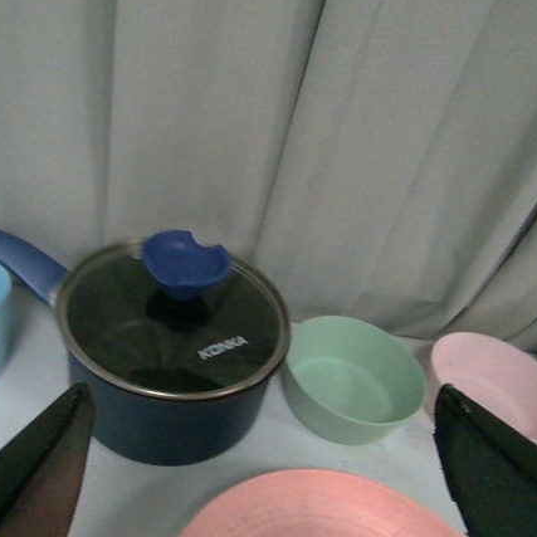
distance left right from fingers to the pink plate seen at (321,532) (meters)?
Right by 0.067 meters
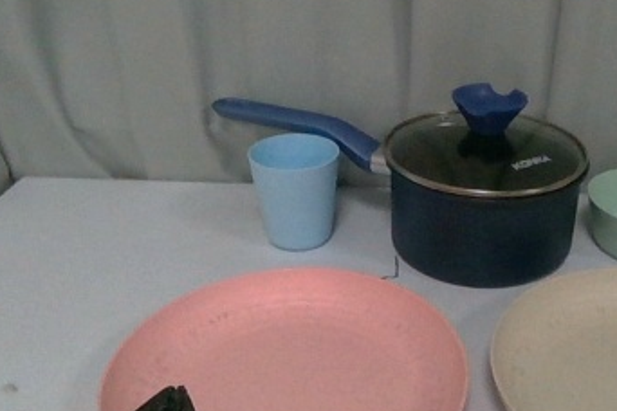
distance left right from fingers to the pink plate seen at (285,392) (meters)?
Left by 0.087 meters
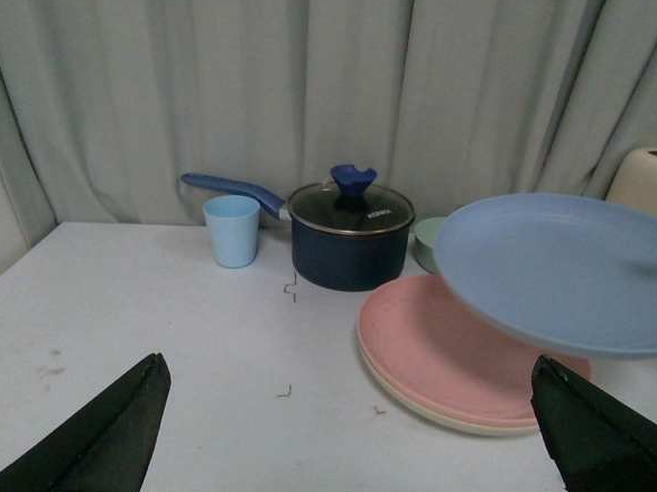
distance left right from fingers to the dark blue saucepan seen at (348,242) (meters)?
Right by 0.049 meters
